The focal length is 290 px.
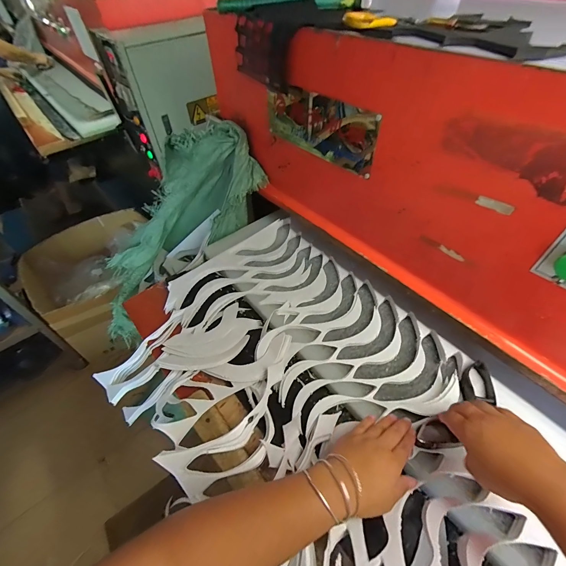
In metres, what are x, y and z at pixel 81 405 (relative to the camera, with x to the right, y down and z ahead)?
(-0.930, 0.568, 1.358)

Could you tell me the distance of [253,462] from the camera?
40.9cm

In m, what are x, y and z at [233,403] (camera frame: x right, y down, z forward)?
(-0.085, 0.209, 0.509)

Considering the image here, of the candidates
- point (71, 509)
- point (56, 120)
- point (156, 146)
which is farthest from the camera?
point (56, 120)

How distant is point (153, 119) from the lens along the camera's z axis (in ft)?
3.38

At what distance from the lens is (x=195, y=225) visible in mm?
887

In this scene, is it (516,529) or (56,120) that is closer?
(516,529)

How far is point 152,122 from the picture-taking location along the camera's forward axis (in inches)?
40.50

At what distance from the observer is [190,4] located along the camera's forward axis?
1.07 metres

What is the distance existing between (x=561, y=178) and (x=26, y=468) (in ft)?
6.25

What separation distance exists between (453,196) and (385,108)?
26.5cm

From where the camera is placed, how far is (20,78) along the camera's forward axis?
1669 millimetres

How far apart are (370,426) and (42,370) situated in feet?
5.42

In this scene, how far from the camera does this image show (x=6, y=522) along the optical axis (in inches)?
45.21

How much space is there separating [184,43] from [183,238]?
1.934 ft

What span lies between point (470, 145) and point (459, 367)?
35.4cm

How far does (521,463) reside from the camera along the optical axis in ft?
0.97

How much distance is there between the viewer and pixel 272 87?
556mm

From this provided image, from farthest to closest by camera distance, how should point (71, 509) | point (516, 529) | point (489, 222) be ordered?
point (71, 509) > point (489, 222) > point (516, 529)

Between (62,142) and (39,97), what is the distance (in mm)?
628

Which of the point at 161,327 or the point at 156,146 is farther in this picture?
the point at 156,146

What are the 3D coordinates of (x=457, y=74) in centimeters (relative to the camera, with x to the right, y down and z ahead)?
(19.5, -23.3, 32.9)
